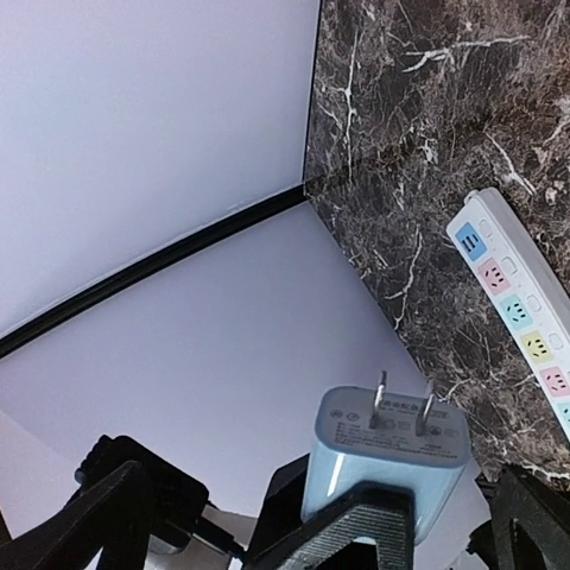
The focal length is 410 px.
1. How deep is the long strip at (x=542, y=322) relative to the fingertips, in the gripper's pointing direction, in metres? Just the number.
0.233
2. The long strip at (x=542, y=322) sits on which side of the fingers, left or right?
right
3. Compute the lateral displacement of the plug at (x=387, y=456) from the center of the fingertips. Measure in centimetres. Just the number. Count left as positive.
-1.6
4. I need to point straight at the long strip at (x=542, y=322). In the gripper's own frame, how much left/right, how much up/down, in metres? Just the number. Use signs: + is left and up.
(-0.204, -0.091)
